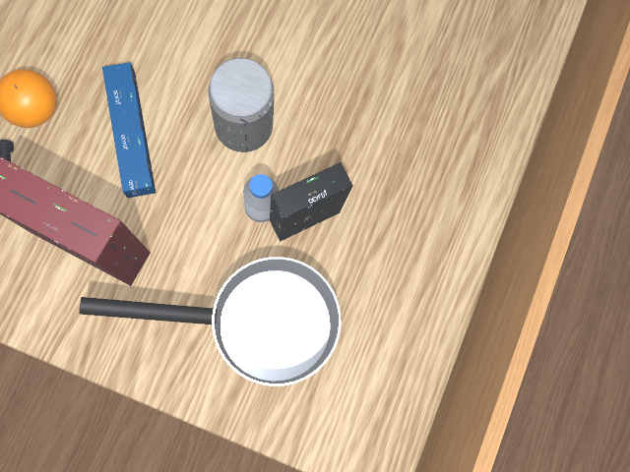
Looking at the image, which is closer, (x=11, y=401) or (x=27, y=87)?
(x=27, y=87)

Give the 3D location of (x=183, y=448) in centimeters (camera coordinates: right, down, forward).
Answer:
(-32.7, 53.0, 173.8)

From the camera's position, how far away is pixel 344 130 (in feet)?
3.54

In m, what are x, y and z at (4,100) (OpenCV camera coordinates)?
(-0.433, -0.189, 0.973)

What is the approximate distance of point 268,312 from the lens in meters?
1.01

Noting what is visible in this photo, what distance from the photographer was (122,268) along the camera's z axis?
3.005ft

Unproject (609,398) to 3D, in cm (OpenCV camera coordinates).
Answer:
(77.8, 43.0, 184.2)

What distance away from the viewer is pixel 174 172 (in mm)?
1045

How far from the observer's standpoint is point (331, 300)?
0.96 meters

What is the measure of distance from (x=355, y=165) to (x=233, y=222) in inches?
8.09

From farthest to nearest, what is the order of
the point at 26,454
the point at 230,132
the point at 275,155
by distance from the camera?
the point at 26,454, the point at 275,155, the point at 230,132

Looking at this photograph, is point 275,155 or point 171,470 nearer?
point 275,155

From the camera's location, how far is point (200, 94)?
107.1 centimetres

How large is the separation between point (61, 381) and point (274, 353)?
961 millimetres

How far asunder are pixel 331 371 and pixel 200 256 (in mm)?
254

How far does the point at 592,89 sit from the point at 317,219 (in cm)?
42.4

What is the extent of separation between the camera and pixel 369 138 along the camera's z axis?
1.08 m

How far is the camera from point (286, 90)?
108.3cm

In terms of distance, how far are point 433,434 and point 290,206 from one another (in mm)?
415

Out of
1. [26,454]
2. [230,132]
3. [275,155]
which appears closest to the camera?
[230,132]

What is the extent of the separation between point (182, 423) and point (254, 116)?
106.3 centimetres

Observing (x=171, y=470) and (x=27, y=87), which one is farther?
(x=171, y=470)

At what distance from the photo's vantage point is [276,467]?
1746 millimetres
